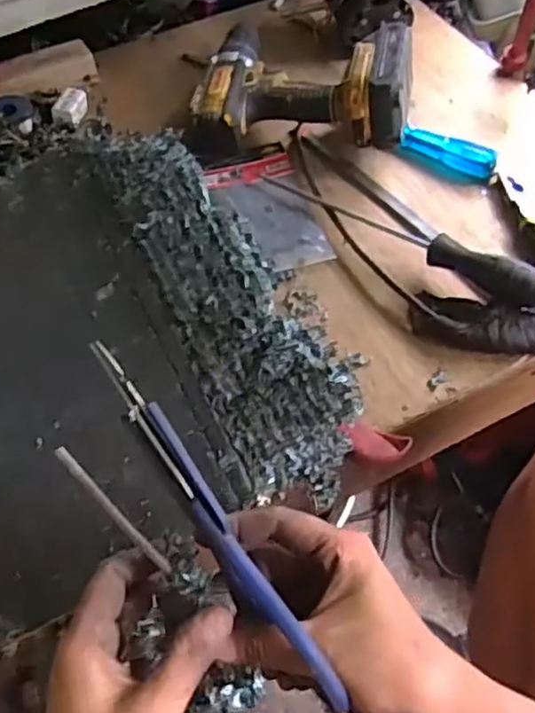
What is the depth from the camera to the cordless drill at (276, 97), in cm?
70.6
